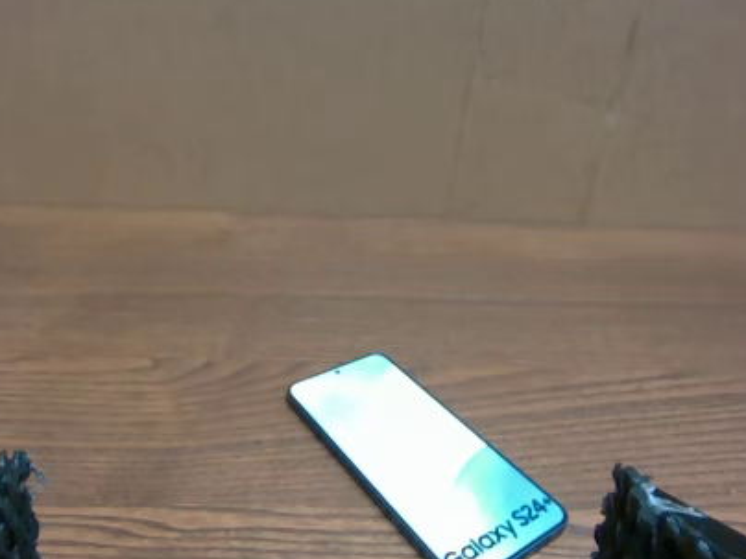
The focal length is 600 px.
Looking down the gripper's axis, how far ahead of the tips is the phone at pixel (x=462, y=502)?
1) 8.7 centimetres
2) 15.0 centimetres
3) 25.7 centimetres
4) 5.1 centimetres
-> 2) 15.0 centimetres
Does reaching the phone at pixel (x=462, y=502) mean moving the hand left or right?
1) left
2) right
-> 2) right
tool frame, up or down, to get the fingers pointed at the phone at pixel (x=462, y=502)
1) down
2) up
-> 1) down
